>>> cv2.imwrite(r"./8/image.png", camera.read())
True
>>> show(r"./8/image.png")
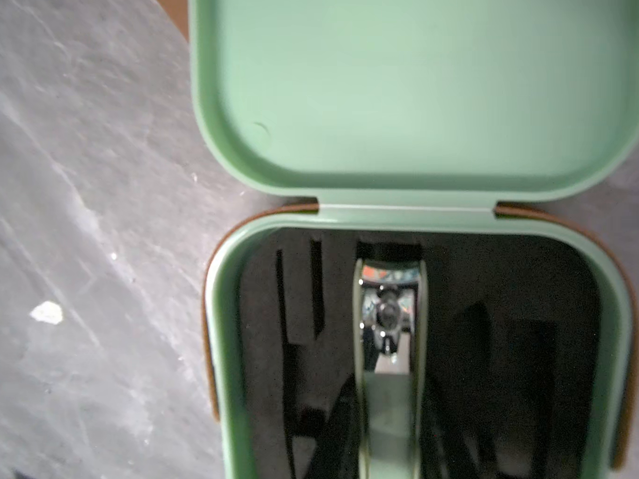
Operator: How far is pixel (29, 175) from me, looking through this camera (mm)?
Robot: Pixel (29, 175) sits 124 millimetres from the camera.
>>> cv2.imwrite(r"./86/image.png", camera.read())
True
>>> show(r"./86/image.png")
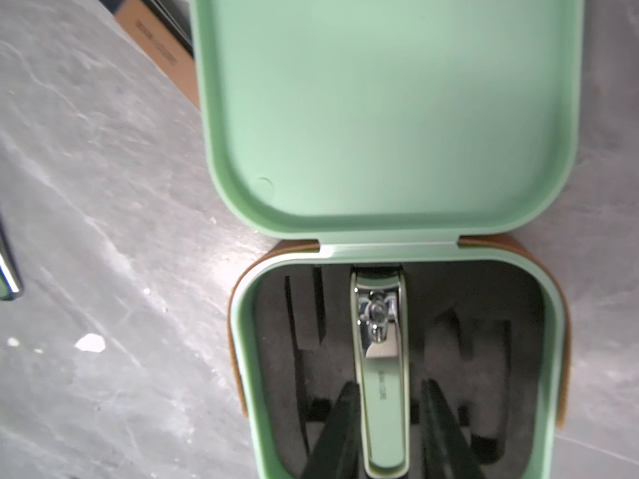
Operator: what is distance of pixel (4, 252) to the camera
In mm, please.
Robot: The camera's distance to pixel (4, 252) comes out to 149 millimetres.
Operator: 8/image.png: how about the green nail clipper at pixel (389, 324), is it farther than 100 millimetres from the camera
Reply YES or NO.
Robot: NO
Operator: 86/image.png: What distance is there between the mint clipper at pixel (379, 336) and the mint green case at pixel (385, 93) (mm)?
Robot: A string stretched from the mint clipper at pixel (379, 336) to the mint green case at pixel (385, 93) would measure 73 millimetres.
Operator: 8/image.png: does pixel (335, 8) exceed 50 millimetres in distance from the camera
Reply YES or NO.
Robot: YES
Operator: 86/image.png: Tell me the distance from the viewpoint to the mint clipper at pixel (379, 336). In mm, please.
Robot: The estimated depth of the mint clipper at pixel (379, 336) from the camera is 107 millimetres.
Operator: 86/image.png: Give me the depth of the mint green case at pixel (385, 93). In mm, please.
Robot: The camera sees the mint green case at pixel (385, 93) at a depth of 87 millimetres.
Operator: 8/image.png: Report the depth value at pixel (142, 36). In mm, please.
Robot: The z-distance from the camera to pixel (142, 36) is 100 millimetres.
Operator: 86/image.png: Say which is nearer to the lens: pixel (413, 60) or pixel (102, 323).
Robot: Of pixel (413, 60) and pixel (102, 323), the lower depth value goes to pixel (413, 60).
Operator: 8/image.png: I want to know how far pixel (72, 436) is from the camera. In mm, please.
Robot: Pixel (72, 436) lies at roughly 149 millimetres from the camera.
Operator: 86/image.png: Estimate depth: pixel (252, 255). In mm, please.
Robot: The distance between the lens and pixel (252, 255) is 127 millimetres.
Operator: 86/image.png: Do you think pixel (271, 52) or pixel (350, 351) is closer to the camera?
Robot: The nearer to the camera, of pixel (271, 52) and pixel (350, 351), is pixel (271, 52).
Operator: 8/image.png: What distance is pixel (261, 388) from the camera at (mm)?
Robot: Looking through the camera, pixel (261, 388) is about 102 millimetres away.
